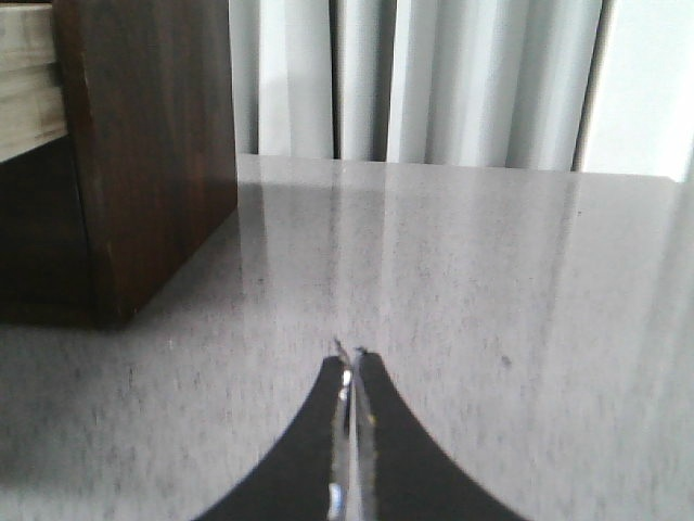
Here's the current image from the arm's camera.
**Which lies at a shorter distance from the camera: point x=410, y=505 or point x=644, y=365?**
point x=410, y=505

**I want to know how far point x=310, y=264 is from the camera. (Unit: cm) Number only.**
41.5

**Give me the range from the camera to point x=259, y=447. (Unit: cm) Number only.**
23.2

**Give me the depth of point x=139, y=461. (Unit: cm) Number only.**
22.3

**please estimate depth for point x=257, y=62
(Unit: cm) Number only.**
74.6

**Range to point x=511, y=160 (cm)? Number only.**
76.0

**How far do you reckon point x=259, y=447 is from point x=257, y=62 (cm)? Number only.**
62.7

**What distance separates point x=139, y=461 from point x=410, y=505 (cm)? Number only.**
19.5

